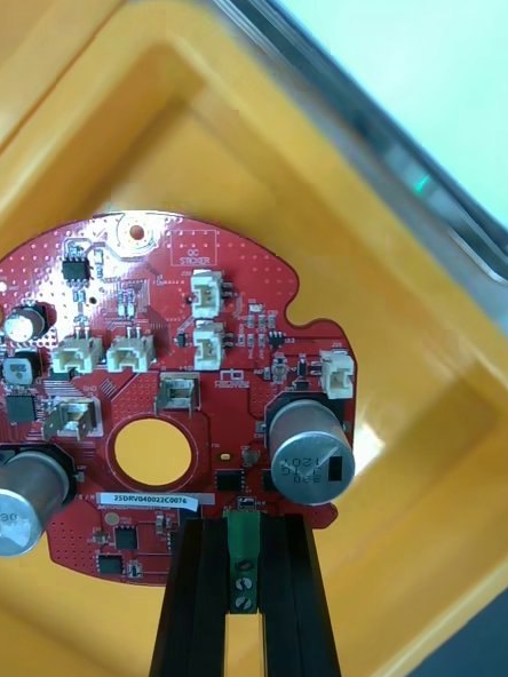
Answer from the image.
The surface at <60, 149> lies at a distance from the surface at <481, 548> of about 281 millimeters.
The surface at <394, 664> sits 245 millimeters from the camera.
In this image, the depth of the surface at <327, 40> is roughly 212 millimeters.
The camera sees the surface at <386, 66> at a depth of 219 millimeters.
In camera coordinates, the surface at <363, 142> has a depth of 228 millimeters.
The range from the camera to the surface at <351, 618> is 279 millimeters.
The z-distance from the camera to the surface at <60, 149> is 157 millimeters.
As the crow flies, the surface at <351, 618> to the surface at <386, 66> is 312 millimeters.
